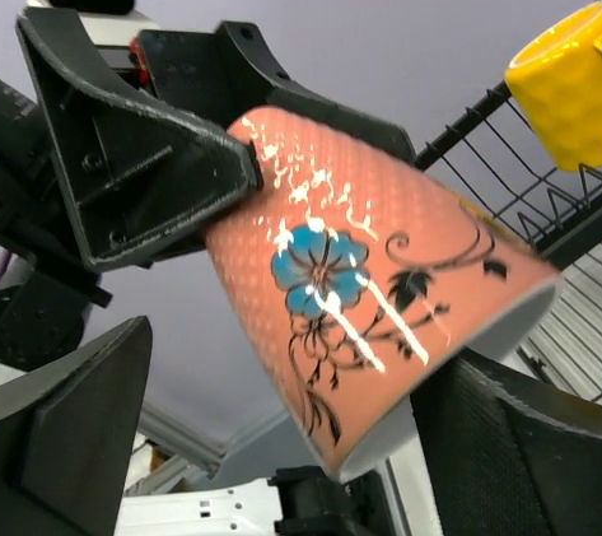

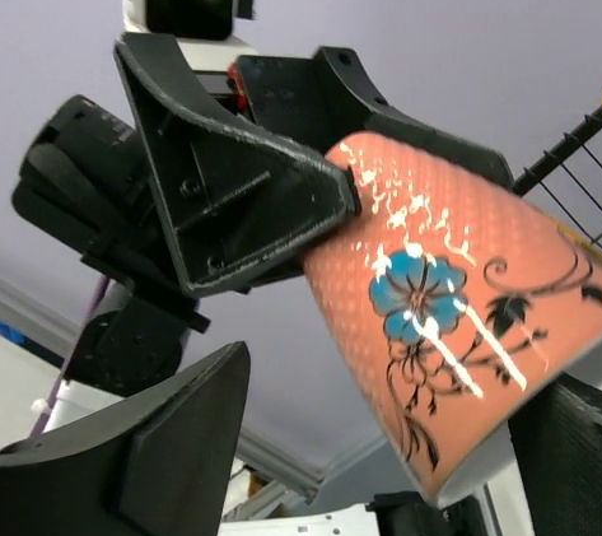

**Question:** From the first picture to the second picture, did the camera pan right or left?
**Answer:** left

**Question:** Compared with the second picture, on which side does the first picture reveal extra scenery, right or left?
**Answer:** right

